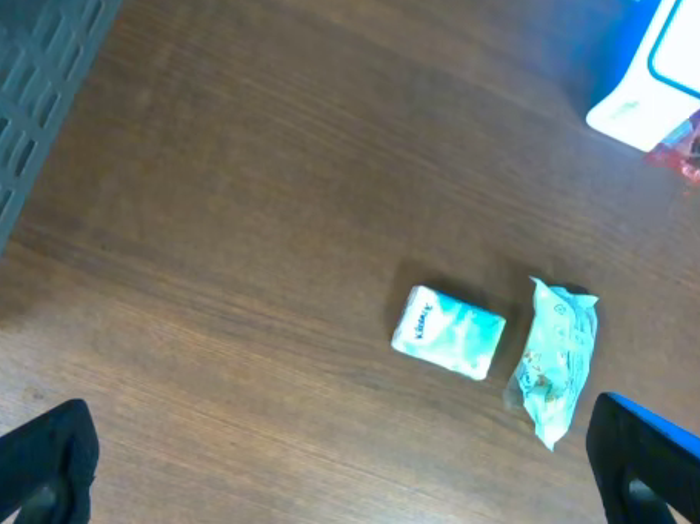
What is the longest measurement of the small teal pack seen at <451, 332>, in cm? roughly 7.7 centimetres
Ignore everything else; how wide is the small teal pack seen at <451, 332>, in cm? roughly 5.3 centimetres
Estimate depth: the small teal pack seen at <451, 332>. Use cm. roughly 38.4 centimetres
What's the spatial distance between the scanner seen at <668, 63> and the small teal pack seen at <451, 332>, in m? roughly 0.275 metres
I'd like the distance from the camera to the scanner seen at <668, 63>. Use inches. roughly 15.5 inches
